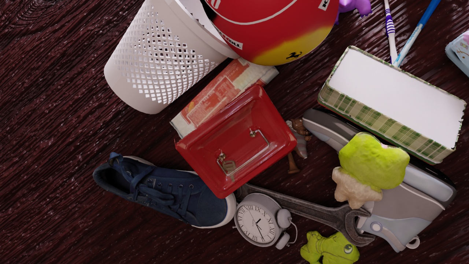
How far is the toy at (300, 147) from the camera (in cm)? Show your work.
Edges: (296, 118), (299, 172)
True size ≈ 9.6 cm
Size in pixels = sqrt((299 - 296)^2 + (172 - 118)^2) = 54 px
Focal length ≈ 340 px
Distance from the camera = focal length * true size / size in pixels = 340 * 9.6 / 54 = 60.4 cm
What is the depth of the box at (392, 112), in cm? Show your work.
Edges: (329, 73), (458, 137)
True size ≈ 22.3 cm
Size in pixels = sqrt((458 - 329)^2 + (137 - 73)^2) = 144 px
Distance from the camera = focal length * true size / size in pixels = 340 * 22.3 / 144 = 52.7 cm
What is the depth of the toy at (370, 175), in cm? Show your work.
Edges: (382, 143), (351, 208)
True size ≈ 10.5 cm
Size in pixels = sqrt((382 - 351)^2 + (208 - 143)^2) = 72 px
Distance from the camera = focal length * true size / size in pixels = 340 * 10.5 / 72 = 49.6 cm
